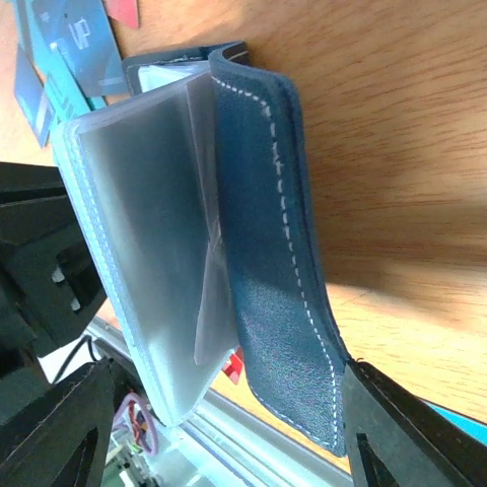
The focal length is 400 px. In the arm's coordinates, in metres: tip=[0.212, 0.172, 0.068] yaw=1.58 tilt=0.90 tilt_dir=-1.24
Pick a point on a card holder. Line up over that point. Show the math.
Card holder: at (185, 175)
Going straight down, the gripper lands at: (295, 329)
Offset right in the image ~ -0.036 m
Offset up in the image ~ 0.034 m
Image right, in the arm's axes = (cos(yaw), sin(yaw)) = (cos(1.58), sin(1.58)) = (-0.009, 1.000)
Image up, in the arm's axes = (-sin(yaw), cos(yaw)) = (-1.000, -0.009)
Move = offset right * image right + offset up * image up = -0.036 * (-0.009, 1.000) + 0.034 * (-1.000, -0.009) = (-0.034, -0.036) m
New position = tip + move = (0.212, 0.172) + (-0.034, -0.036) = (0.178, 0.136) m
Length of the move = sqrt((-0.034)**2 + (-0.036)**2) = 0.050 m
Lined up already (within 0.02 m)? 0.050 >= 0.02, so no
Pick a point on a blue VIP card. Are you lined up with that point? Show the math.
Blue VIP card: at (75, 25)
Going straight down, the gripper lands at: (295, 329)
Offset right in the image ~ -0.176 m
Offset up in the image ~ 0.043 m
Image right, in the arm's axes = (cos(yaw), sin(yaw)) = (cos(1.58), sin(1.58)) = (-0.009, 1.000)
Image up, in the arm's axes = (-sin(yaw), cos(yaw)) = (-1.000, -0.009)
Move = offset right * image right + offset up * image up = -0.176 * (-0.009, 1.000) + 0.043 * (-1.000, -0.009) = (-0.041, -0.176) m
New position = tip + move = (0.212, 0.172) + (-0.041, -0.176) = (0.171, -0.004) m
Length of the move = sqrt((-0.041)**2 + (-0.176)**2) = 0.181 m
Lined up (within 0.02 m)? 0.181 >= 0.02, so no
